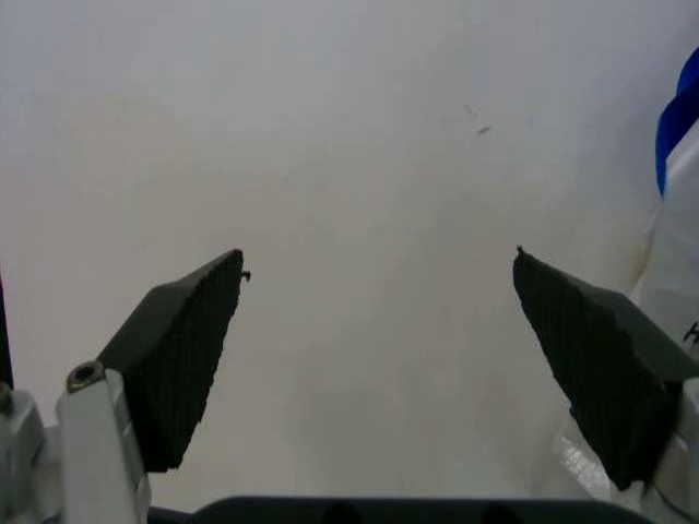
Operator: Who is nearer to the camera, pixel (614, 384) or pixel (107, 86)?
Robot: pixel (614, 384)
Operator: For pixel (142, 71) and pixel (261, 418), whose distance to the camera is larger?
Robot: pixel (261, 418)
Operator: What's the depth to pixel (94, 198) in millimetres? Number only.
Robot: 393
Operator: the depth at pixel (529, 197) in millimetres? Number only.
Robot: 357
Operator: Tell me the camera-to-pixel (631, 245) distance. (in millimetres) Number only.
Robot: 328
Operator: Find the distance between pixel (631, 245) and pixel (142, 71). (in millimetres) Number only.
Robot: 501
